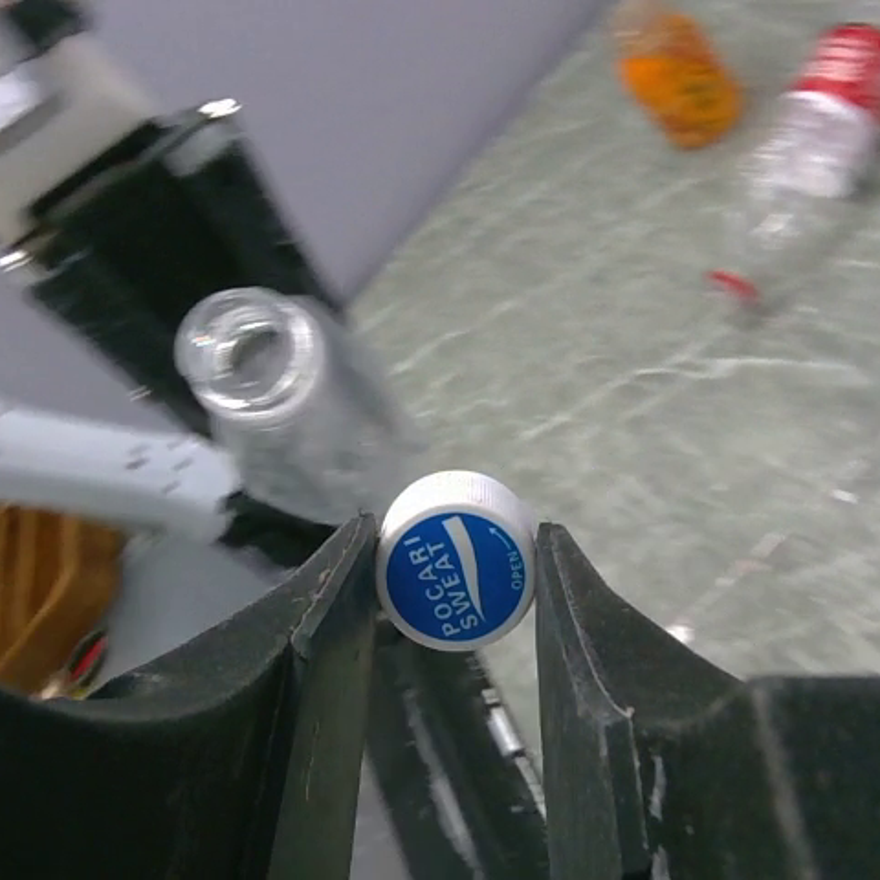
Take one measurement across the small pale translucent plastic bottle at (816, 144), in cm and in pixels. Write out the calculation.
Real span ≈ 6.7 cm
Edges: (770, 122), (867, 169)
Apparent span = sqrt((867 - 770)^2 + (169 - 122)^2) = 108 px
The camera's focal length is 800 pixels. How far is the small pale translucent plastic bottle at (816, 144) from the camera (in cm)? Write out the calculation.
Distance = focal length * real span / apparent span = 800 * 6.7 / 108 = 49.6 cm
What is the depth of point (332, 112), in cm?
73.2
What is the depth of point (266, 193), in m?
0.25
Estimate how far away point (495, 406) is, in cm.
64.9
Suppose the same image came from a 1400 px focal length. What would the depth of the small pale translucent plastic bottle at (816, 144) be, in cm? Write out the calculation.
Distance = focal length * real span / apparent span = 1400 * 6.7 / 108 = 86.9 cm
